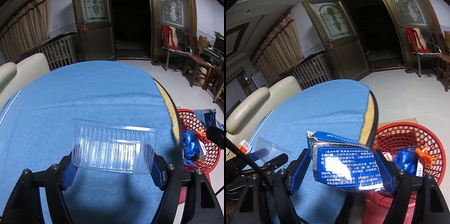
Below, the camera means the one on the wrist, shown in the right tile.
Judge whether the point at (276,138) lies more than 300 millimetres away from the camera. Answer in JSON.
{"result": true}
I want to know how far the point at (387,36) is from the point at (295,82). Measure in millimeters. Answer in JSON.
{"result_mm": 3299}
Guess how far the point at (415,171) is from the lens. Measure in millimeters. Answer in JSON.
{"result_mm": 189}
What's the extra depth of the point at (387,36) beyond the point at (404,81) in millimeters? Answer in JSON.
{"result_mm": 974}
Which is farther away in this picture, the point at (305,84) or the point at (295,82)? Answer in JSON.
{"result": "point at (305,84)"}
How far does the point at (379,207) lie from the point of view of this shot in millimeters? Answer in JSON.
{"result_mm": 205}
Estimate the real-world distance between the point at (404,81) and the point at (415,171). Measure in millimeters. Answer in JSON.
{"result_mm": 1794}
